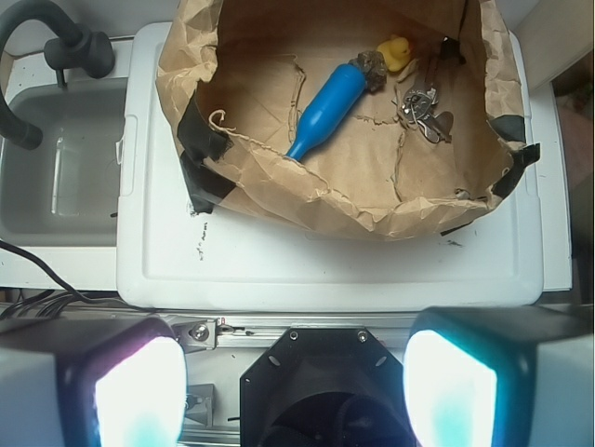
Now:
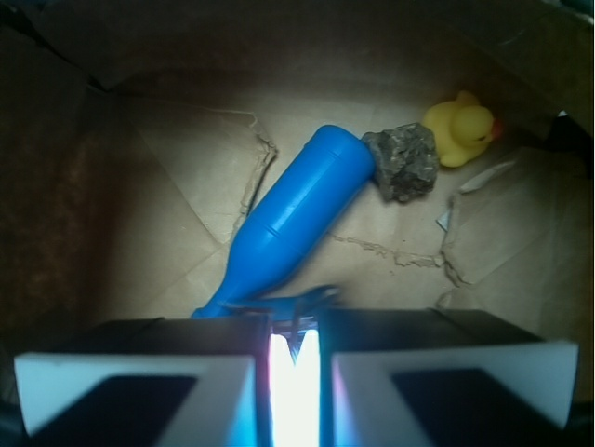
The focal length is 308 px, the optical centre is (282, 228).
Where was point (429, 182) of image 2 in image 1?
[383, 77]
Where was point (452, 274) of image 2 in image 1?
[403, 124]
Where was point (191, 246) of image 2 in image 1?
[267, 126]
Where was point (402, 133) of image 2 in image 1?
[367, 52]
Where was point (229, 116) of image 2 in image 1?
[278, 60]
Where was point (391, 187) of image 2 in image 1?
[366, 81]
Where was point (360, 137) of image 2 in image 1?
[347, 64]
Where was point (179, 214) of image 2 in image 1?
[258, 111]
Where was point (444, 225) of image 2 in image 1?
[395, 102]
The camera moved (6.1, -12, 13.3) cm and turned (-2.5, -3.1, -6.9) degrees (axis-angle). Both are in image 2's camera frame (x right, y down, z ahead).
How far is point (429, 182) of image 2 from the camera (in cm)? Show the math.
In image 1: (383, 77)
Lens distortion: small
With the camera's turn undone = (383, 77) rotated by (2.5, 3.1, 6.9) degrees = (423, 71)
Parallax in y = 71 - 182 = -111 px
Pixels from centre = 71 - 228 = -157 px
Depth = (focal length × move down - pixels from centre × move ahead) / parallax = (308 × (-12) - (-157) × 13.3) / (-111) = (-3696 - (-2088.1)) / (-111) = -1607.9 / (-111) = 14.5 cm
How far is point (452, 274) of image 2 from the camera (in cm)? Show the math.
In image 1: (403, 124)
Lens distortion: small
With the camera's turn undone = (403, 124) rotated by (2.5, 3.1, 6.9) degrees = (438, 123)
Parallax in y = 123 - 274 = -151 px
Pixels from centre = 123 - 228 = -105 px
Depth = (focal length × move down - pixels from centre × move ahead) / parallax = (308 × (-12) - (-105) × 13.3) / (-151) = (-3696 - (-1396.5)) / (-151) = -2299.5 / (-151) = 15.2 cm
